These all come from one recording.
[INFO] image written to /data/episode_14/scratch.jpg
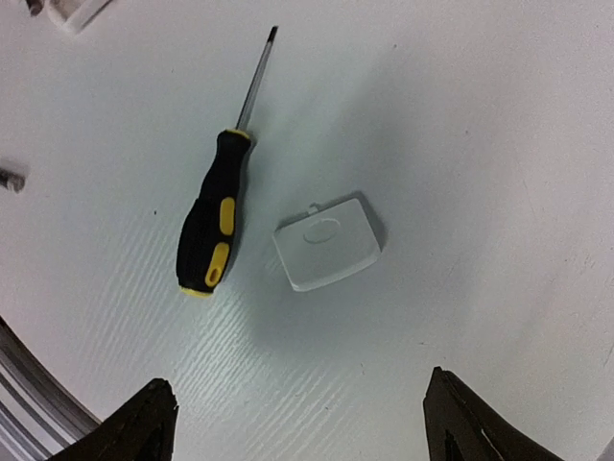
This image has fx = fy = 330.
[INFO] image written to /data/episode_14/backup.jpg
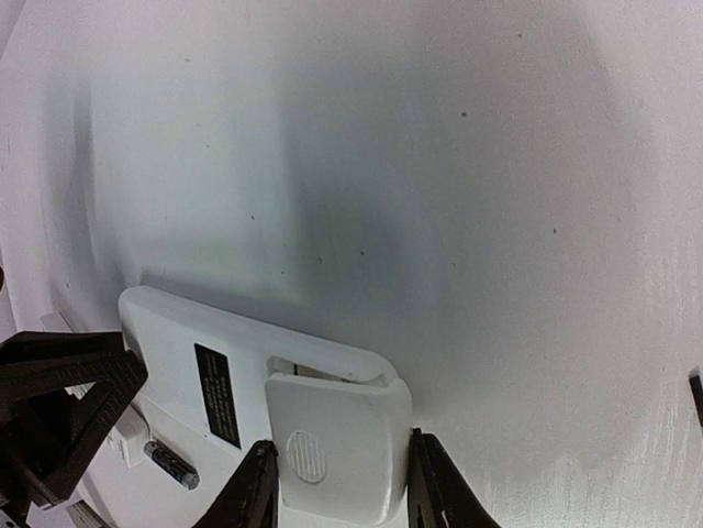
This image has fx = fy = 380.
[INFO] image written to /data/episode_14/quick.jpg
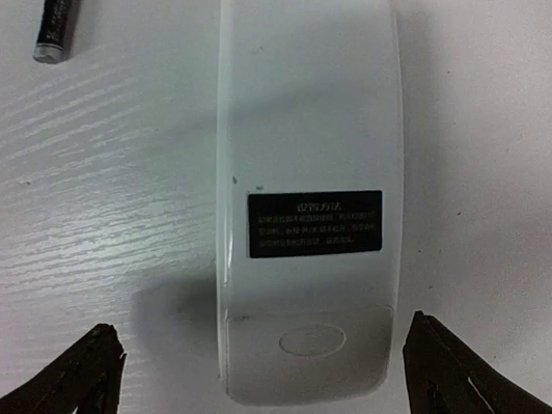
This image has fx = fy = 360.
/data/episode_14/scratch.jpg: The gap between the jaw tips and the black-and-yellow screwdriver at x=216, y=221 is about 4 in.
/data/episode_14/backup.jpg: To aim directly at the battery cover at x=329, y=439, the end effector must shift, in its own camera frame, up.
